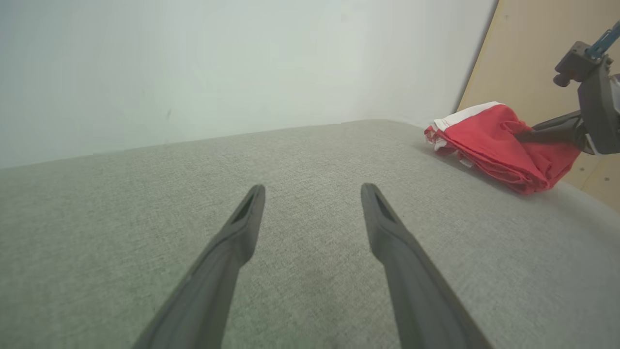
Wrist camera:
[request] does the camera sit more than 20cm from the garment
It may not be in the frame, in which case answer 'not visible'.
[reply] Yep
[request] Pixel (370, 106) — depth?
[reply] Approx. 78.9cm
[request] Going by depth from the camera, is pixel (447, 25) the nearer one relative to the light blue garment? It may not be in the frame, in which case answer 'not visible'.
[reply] not visible
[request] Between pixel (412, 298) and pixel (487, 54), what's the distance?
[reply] Approx. 119.3cm
